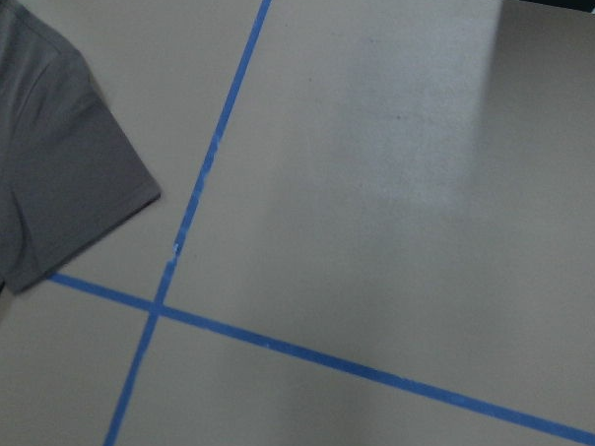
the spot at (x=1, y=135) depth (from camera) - 20 in
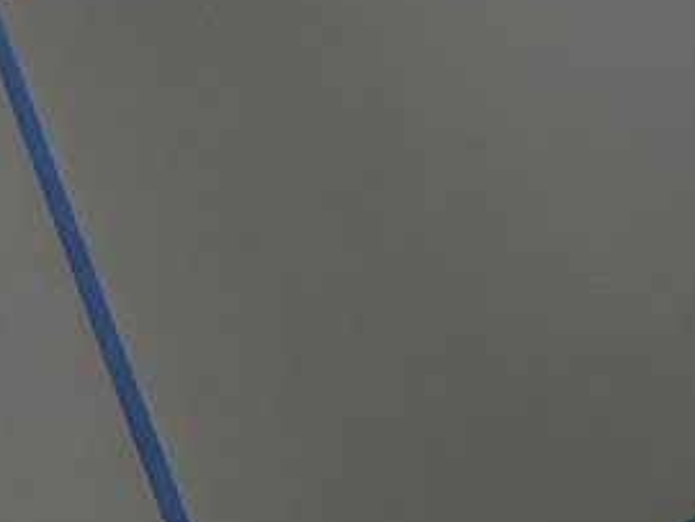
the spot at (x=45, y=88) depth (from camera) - 24 in
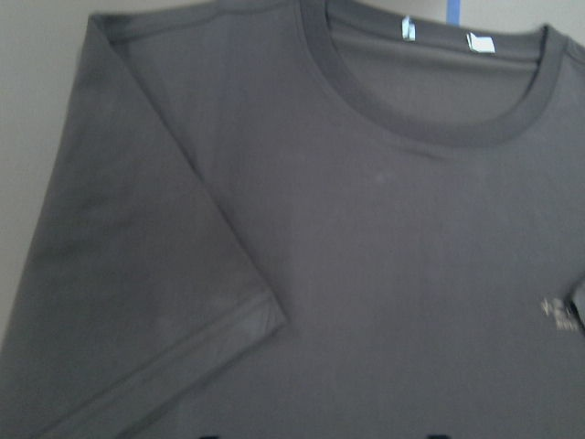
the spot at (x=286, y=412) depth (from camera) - 9 in
